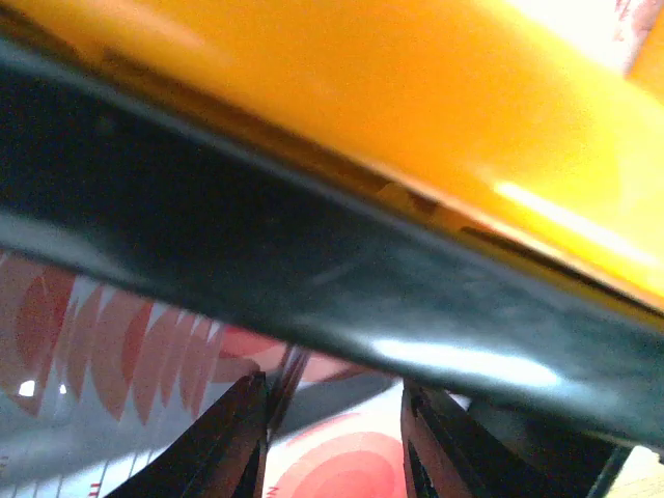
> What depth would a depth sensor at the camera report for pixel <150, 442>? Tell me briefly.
3.7 inches from the camera.
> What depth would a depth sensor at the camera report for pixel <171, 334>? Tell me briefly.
3.5 inches from the camera.
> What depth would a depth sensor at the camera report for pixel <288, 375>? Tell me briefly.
3.8 inches from the camera.
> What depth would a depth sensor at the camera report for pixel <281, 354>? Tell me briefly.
3.8 inches from the camera.
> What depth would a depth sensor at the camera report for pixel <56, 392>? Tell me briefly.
3.4 inches from the camera.
